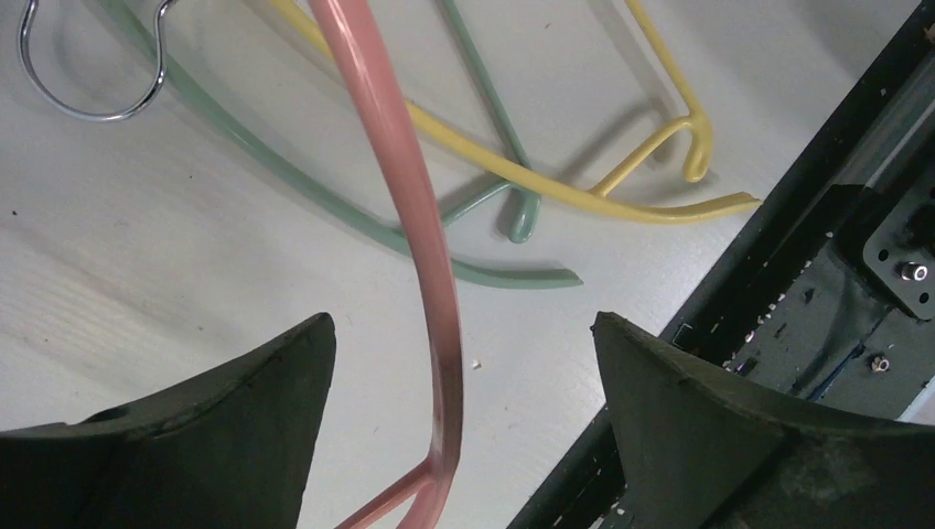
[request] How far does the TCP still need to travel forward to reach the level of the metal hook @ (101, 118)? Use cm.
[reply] about 7.5 cm
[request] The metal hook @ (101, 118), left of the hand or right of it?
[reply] left
